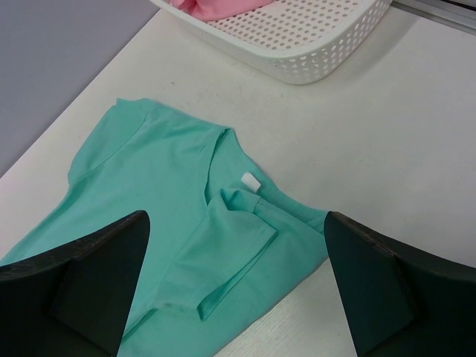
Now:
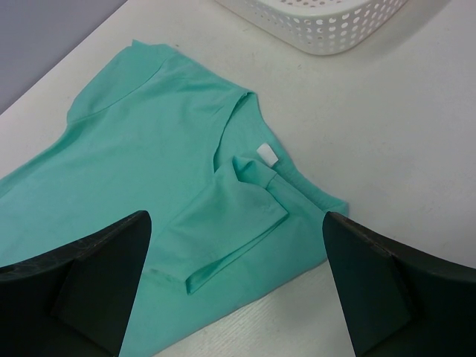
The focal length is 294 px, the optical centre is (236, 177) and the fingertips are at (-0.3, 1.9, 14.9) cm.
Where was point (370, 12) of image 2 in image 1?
[337, 46]
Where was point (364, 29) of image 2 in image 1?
[334, 60]
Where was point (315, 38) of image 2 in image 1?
[292, 72]
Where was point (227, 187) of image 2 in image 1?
[220, 217]
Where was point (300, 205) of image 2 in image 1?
[286, 222]
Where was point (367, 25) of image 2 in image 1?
[337, 56]
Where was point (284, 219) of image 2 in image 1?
[274, 237]
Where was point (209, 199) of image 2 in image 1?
[206, 230]
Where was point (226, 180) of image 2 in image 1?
[218, 211]
